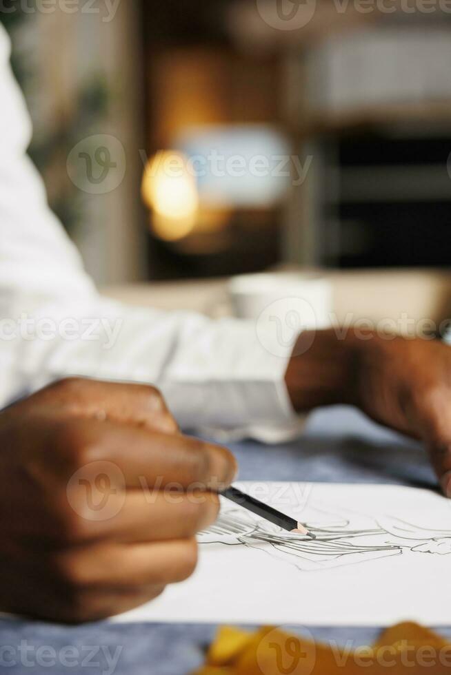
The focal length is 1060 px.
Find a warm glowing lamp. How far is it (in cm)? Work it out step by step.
Position in the image: (171, 195)
Edges: (165, 151), (176, 240)
Size in the image = √((176 − 165)² + (240 − 151)²) = 90 px
Physical size ≈ 21.5 cm
Depth = focal length × physical size ÷ size in the image = 1060 × 21.5 ÷ 90 = 253.2 cm
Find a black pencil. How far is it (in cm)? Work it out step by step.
Position in the image: (265, 512)
Edges: (224, 490), (315, 537)
Size in the image = √((315 − 224)² + (537 − 490)²) = 102 px
Physical size ≈ 4.1 cm
Depth = focal length × physical size ÷ size in the image = 1060 × 4.1 ÷ 102 = 42.6 cm
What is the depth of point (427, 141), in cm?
228.3
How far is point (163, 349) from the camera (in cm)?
55.5
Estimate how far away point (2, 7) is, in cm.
130.9
